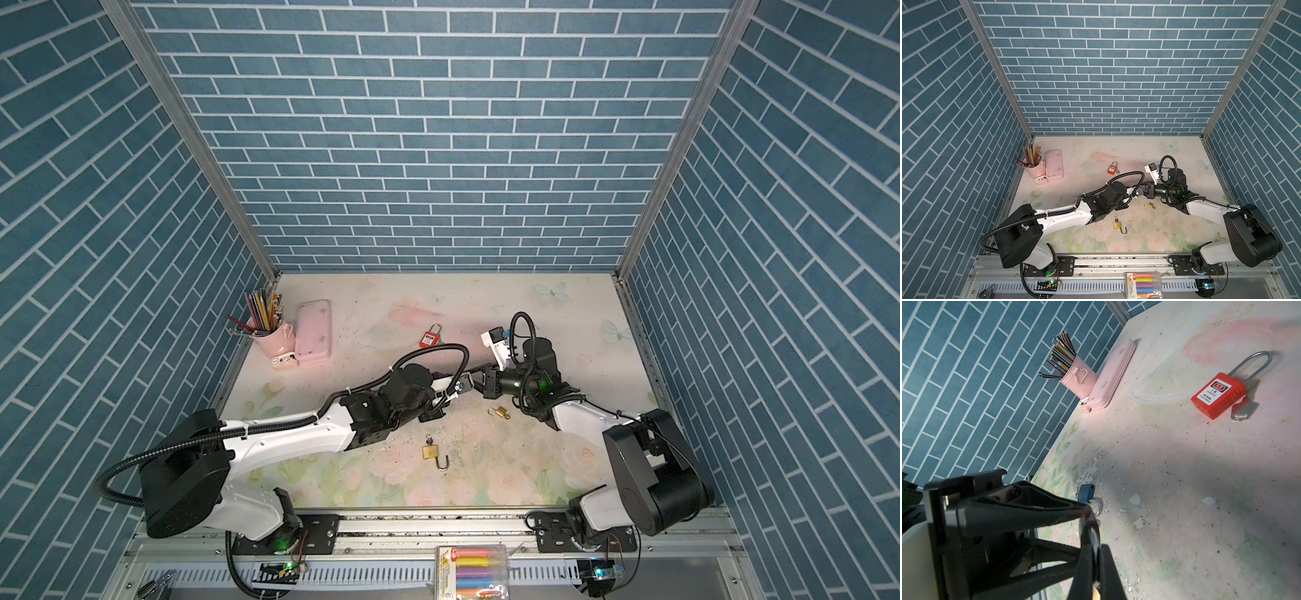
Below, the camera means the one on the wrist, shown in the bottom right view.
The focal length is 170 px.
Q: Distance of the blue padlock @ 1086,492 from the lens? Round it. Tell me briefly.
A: 34 cm.
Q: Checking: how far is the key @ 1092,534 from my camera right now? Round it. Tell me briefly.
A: About 11 cm.
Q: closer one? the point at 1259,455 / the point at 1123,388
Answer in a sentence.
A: The closer one is the point at 1259,455.
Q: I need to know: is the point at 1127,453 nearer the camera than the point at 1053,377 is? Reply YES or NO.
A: YES
